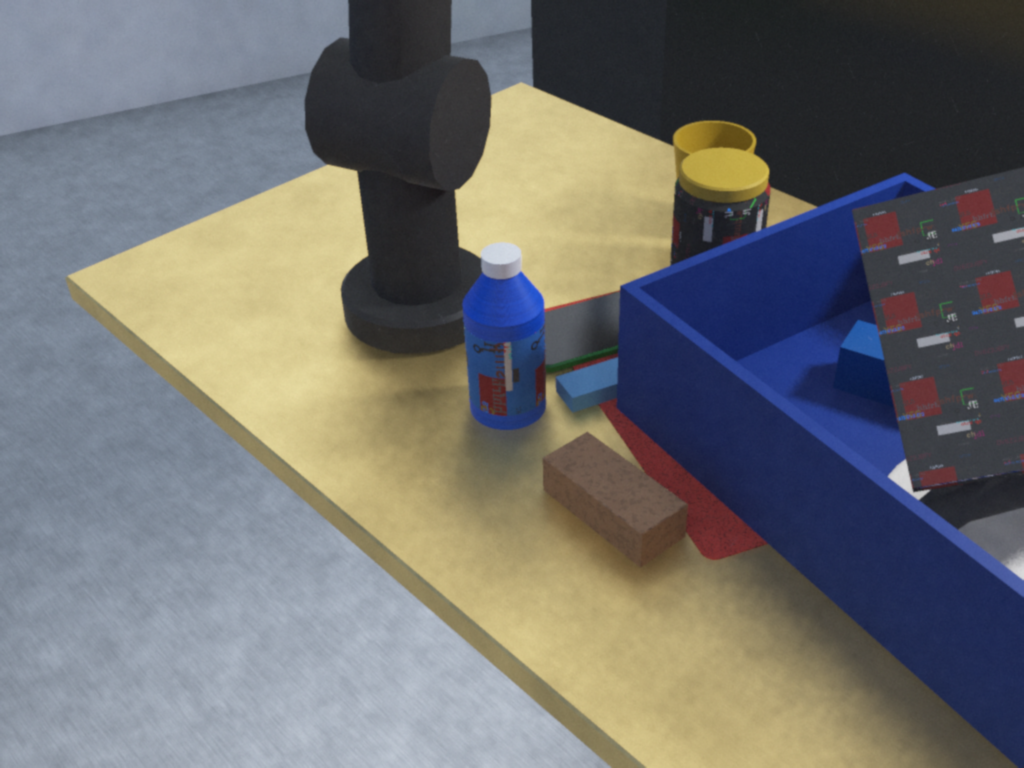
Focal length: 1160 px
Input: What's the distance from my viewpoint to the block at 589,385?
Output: Somewhere near 94.8 centimetres.
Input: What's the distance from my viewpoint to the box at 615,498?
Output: Somewhere near 82.0 centimetres.
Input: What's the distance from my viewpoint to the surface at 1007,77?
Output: Somewhere near 127.7 centimetres.
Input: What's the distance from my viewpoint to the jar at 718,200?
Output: Somewhere near 100.2 centimetres.
